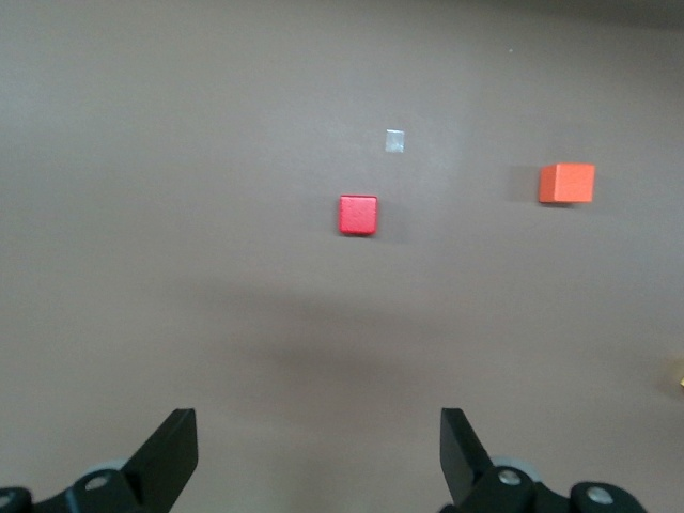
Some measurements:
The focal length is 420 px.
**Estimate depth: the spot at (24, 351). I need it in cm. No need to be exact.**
About 62 centimetres.

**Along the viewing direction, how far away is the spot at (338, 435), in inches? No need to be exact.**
About 25 inches.

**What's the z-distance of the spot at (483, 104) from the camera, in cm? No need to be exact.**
About 57 centimetres.

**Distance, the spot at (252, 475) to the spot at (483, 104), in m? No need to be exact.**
About 0.65 metres.

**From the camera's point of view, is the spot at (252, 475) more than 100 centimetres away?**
No.

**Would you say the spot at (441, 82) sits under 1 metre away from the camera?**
Yes.

